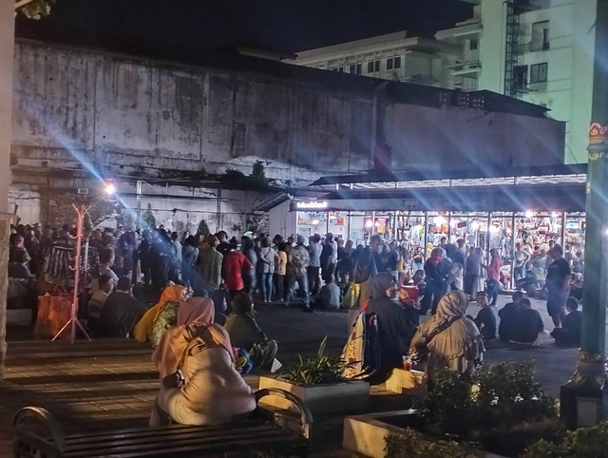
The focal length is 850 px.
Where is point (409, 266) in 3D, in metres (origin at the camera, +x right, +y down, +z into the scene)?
(3.08, 1.09, 24.70)

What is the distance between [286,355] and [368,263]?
6258mm

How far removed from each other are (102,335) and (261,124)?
69.9 ft

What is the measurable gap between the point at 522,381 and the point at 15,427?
13.6 feet

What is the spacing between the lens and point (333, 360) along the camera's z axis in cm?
901

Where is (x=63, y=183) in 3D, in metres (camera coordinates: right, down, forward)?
(-8.07, -1.51, 28.47)

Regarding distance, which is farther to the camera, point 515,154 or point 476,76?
point 476,76

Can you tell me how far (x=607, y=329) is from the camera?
17547 mm

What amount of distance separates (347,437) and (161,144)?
25.7 meters

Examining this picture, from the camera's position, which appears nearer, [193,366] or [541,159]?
[193,366]

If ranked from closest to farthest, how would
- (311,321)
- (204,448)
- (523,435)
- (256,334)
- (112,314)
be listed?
(204,448) → (523,435) → (256,334) → (112,314) → (311,321)

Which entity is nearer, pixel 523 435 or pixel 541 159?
pixel 523 435

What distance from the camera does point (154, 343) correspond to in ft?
41.1

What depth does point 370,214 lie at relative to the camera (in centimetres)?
2702

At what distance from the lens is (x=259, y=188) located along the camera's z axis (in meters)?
31.1

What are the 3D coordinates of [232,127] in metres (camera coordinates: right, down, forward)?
(-2.83, -3.99, 33.50)

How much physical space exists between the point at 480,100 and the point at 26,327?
99.5 feet

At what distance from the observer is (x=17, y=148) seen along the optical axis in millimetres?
28250

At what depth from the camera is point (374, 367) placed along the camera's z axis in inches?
396

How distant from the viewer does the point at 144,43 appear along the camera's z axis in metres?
33.3

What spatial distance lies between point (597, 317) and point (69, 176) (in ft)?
78.8

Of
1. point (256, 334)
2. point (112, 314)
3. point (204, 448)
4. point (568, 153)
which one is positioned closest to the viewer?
point (204, 448)

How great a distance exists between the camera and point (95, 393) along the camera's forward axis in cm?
941
